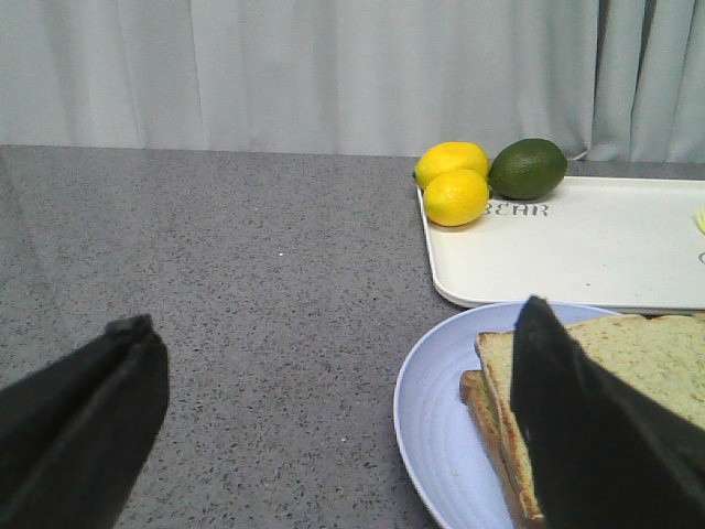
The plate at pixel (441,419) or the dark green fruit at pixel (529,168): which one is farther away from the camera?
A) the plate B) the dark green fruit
B
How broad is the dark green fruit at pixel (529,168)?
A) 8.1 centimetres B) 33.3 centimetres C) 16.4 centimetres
A
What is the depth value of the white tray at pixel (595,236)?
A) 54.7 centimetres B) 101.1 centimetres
A
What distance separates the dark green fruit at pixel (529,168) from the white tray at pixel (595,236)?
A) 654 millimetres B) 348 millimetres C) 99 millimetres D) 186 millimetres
C
